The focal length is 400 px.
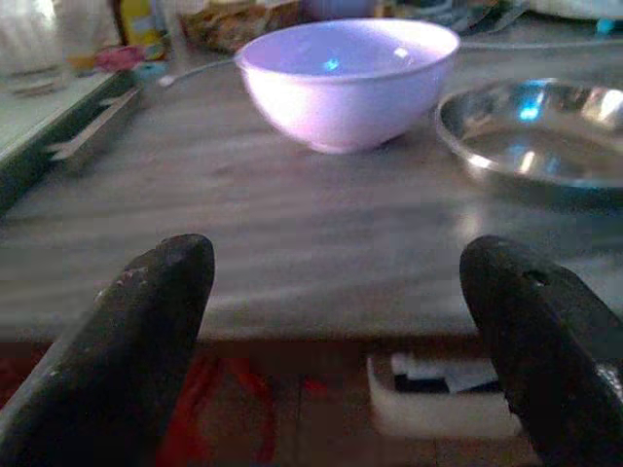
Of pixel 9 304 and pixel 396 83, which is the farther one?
pixel 396 83

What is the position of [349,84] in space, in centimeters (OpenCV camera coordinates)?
(1.9, -8.3, 22.1)

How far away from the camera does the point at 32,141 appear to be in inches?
10.75

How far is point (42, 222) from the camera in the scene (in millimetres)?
227

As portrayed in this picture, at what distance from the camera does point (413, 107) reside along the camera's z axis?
0.805 feet

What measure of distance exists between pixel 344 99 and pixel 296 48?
0.326 ft

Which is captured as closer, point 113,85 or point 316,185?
point 316,185

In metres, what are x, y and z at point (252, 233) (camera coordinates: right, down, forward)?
(-0.033, 0.000, 0.208)

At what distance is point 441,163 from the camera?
0.244 meters

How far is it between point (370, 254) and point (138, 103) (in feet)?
0.933

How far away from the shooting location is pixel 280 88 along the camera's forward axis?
233mm

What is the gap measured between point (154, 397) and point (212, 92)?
347 millimetres

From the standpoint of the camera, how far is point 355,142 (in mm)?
262

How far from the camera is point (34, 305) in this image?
0.180 metres

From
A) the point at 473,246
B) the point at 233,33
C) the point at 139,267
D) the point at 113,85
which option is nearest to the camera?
the point at 139,267

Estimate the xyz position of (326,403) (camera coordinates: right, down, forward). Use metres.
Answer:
(0.024, 0.375, 0.863)

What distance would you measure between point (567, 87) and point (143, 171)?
289mm

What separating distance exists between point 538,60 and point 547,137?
180 mm

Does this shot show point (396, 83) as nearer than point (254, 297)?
No

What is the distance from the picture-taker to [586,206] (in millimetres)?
203

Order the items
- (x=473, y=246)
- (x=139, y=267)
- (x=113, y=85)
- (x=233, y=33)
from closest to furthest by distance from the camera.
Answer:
(x=139, y=267), (x=473, y=246), (x=113, y=85), (x=233, y=33)

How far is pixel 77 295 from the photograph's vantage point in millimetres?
183
